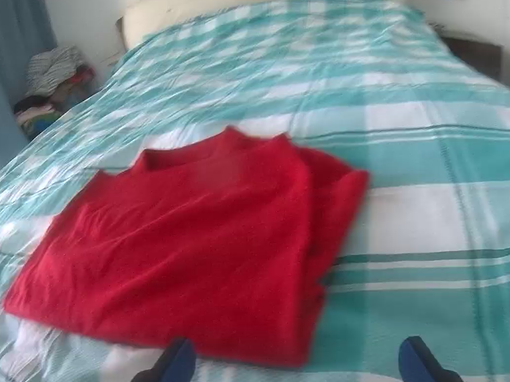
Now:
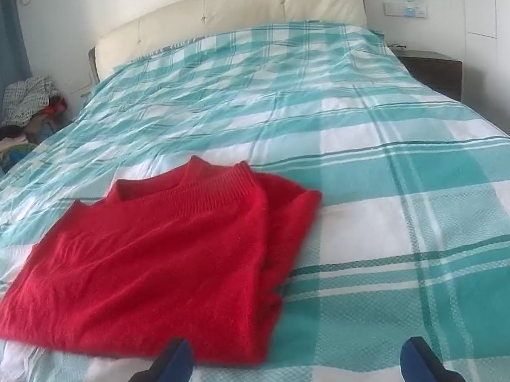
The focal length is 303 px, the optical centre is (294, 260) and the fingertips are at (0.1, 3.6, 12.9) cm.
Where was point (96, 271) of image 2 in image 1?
[119, 249]
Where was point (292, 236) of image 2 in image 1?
[339, 219]
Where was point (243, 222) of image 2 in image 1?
[285, 200]
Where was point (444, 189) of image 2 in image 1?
[499, 180]
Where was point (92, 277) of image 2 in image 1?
[115, 255]
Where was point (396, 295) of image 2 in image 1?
[449, 295]
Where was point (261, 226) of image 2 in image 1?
[305, 205]
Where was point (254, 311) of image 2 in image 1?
[298, 303]
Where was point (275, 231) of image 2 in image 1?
[320, 212]
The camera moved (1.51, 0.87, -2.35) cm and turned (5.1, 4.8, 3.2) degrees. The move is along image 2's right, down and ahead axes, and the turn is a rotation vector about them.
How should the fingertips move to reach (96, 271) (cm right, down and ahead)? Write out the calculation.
Same point in image 1: (119, 249)
Lens distortion: too large to triangulate
Depth by eye ≈ 24.0 cm
Right of the camera ≈ -18.6 cm
Down from the camera ≈ 1.1 cm
Offset = (right, down, depth) - fingertips = (-18.6, 1.1, 24.0) - (0.1, 3.6, 12.9) = (-18.7, -2.5, 11.1) cm
If I closed now, would that point be between the fingertips? no
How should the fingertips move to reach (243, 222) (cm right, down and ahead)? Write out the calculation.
Same point in image 1: (285, 200)
Lens distortion: small
With the camera's turn undone = (285, 200) rotated by (-5.1, -4.8, -3.2) degrees = (257, 229)
Shift in x = 257 - 243 = 14 px
Pixels from centre = 257 - 294 = -37 px
Depth = (focal length · move right - pixels from centre · move ahead) / shift = (303 · 1.51 - (-37) · (-2.35)) / 14 = (457.53 - 86.95) / 14 = 370.58 / 14 = 26.5 cm
Right of the camera = (x - centre x) · depth / focal length = (243 - 294) · 26.5 / 303 = -4.5 cm
Down from the camera = (y - centre y) · depth / focal length = (222 - 260) · 26.5 / 303 = -3.3 cm
Offset = (right, down, depth) - fingertips = (-4.5, -3.3, 26.5) - (0.1, 3.6, 12.9) = (-4.6, -6.9, 13.6) cm
If I closed now, would that point be between the fingertips? no
